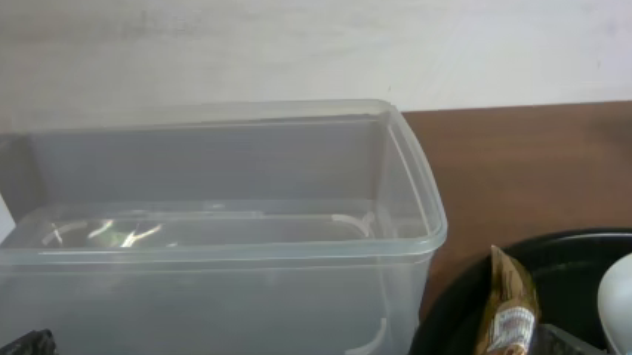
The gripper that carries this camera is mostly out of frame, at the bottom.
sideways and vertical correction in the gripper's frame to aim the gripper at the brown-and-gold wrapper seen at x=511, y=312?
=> You'd move 0.13 meters to the right and 0.12 meters down.
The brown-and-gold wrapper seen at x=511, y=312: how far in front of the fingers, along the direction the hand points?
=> About 0.15 meters, forward only.
